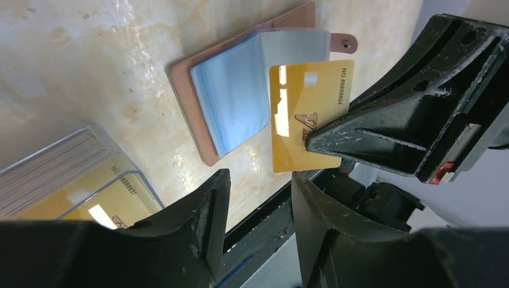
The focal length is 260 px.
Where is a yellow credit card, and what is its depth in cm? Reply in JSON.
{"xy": [311, 85], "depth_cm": 16.7}
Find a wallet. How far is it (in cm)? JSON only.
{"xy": [298, 18], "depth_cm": 25.1}
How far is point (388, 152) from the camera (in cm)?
19.0
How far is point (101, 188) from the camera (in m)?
0.140
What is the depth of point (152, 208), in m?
0.172
